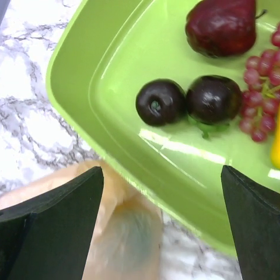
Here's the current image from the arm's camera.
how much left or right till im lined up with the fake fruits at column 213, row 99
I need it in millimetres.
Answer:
53 millimetres to the right to line up with the fake fruits at column 213, row 99.
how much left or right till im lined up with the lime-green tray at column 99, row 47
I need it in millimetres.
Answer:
98 millimetres to the left to line up with the lime-green tray at column 99, row 47.
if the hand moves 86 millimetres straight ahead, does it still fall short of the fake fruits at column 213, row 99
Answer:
yep
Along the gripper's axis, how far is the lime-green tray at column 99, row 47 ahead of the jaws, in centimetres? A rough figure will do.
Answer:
About 24 centimetres, forward only.
